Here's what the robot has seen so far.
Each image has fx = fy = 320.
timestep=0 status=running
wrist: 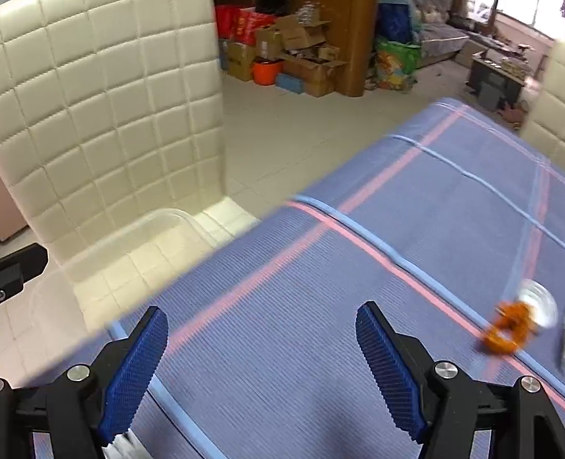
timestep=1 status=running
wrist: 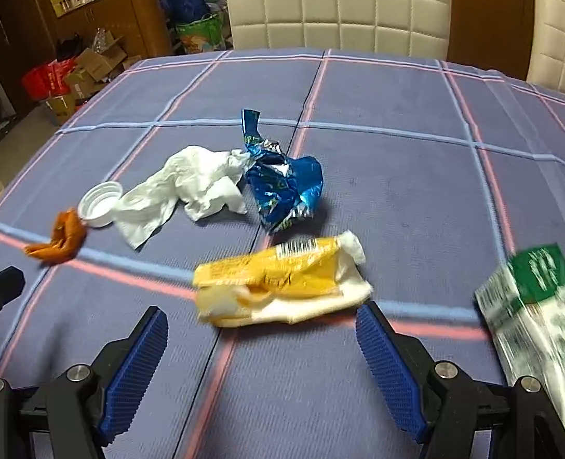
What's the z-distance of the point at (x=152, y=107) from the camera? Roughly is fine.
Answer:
13 inches
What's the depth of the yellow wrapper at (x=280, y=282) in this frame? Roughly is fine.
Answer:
6 inches
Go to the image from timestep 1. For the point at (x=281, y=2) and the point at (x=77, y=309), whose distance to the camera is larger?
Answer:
the point at (x=281, y=2)
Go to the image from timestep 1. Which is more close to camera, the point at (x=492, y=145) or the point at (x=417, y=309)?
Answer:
the point at (x=417, y=309)
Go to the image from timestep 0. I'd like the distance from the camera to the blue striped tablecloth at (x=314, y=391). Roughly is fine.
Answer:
6 inches
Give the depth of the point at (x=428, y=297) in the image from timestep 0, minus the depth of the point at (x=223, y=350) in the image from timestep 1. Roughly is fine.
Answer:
2 inches
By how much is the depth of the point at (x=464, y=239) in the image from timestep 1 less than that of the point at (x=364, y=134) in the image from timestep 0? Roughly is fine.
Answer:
63 inches
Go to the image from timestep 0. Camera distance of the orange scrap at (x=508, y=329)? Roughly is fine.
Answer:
7 inches
